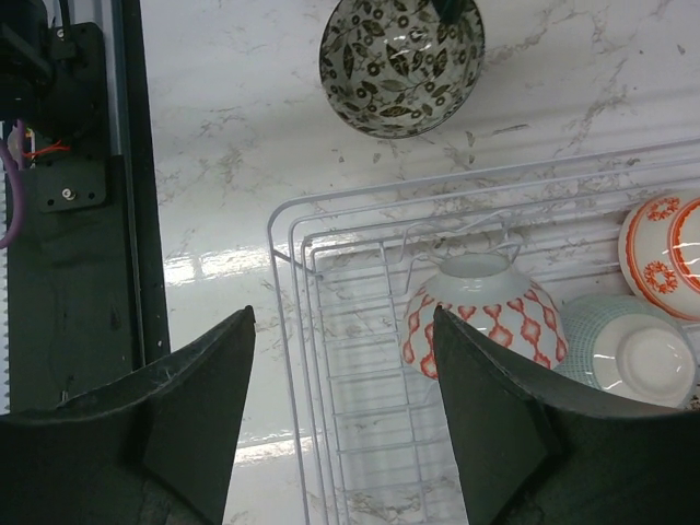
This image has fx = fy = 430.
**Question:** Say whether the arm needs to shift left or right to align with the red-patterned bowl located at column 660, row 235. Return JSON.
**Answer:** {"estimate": "right"}

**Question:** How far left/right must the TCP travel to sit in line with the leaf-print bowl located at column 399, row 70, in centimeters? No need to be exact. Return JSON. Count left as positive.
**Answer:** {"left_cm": -5}

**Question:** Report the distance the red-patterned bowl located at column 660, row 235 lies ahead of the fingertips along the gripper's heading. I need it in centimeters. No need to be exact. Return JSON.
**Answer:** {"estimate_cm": 15}

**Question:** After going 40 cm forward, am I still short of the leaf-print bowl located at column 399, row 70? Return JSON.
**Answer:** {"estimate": false}

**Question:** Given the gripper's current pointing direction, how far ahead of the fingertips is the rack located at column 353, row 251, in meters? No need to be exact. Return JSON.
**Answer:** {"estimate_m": 0.19}

